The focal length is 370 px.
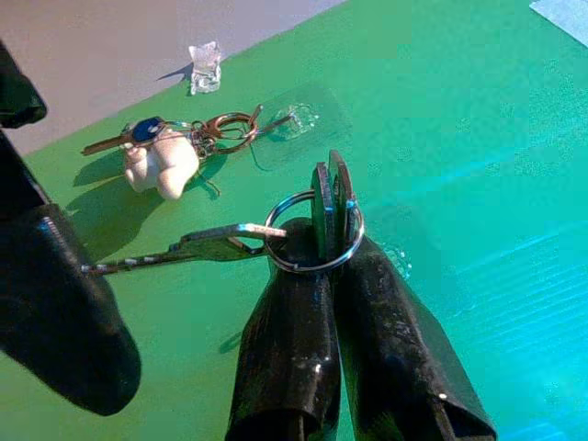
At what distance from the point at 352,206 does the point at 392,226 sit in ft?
0.316

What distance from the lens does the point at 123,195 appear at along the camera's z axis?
23.1 centimetres

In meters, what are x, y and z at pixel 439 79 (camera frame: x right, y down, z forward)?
(0.085, -0.079, 0.206)

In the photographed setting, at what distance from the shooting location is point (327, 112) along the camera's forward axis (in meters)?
0.218

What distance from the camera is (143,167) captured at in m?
0.200

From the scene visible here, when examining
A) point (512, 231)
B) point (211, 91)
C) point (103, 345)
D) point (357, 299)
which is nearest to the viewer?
point (357, 299)

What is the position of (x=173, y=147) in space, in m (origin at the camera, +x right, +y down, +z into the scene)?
(-0.065, -0.039, 0.204)

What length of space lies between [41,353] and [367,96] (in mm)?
195

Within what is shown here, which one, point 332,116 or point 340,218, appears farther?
point 332,116

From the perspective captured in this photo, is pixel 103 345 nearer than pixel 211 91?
Yes

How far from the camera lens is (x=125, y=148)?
8.30 inches

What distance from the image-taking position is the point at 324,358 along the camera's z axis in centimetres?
6.0

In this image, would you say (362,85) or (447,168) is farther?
(362,85)

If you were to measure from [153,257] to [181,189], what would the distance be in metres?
0.125

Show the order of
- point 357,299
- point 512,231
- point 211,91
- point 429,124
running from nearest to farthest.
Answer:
point 357,299, point 512,231, point 429,124, point 211,91

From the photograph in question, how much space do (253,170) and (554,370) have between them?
163mm

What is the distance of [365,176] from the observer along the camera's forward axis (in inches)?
7.36

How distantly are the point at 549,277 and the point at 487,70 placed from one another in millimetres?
120

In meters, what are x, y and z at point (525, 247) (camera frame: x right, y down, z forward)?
(0.095, 0.012, 0.147)

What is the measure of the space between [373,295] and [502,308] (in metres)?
0.100

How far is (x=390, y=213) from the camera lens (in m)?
0.172

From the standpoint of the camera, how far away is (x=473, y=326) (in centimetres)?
13.8

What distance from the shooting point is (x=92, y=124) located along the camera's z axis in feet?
0.939
